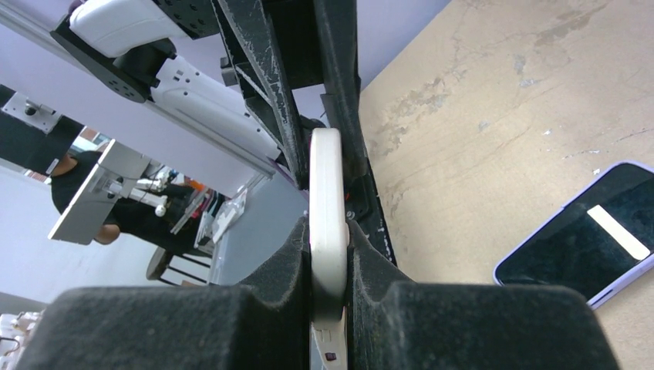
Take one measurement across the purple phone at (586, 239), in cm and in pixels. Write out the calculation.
Real size ≈ 7.5 cm
Endpoints: (561, 209), (625, 286)
Apparent size = √((625 − 561)² + (286 − 209)²) = 100 px
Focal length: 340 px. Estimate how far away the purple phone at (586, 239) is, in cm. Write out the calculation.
Depth = focal length × real size ÷ apparent size = 340 × 7.5 ÷ 100 = 25.5 cm
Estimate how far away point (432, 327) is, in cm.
3.2
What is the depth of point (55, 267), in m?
2.311
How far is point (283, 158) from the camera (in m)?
0.523
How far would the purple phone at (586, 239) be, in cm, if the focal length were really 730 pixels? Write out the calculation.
Depth = focal length × real size ÷ apparent size = 730 × 7.5 ÷ 100 = 54.8 cm
